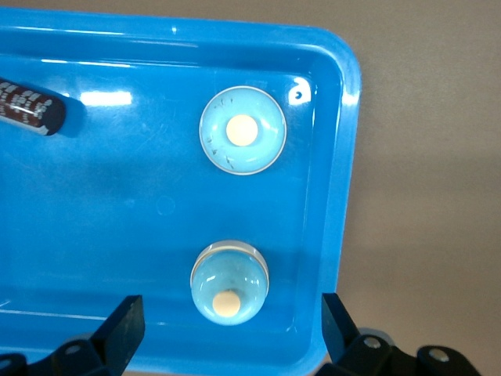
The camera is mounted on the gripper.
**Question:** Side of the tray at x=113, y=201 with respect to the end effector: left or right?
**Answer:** Left

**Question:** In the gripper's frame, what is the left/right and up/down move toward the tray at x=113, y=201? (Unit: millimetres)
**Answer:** Left: 101 millimetres and up: 40 millimetres

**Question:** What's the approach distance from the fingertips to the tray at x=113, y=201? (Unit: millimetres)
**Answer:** 88 millimetres

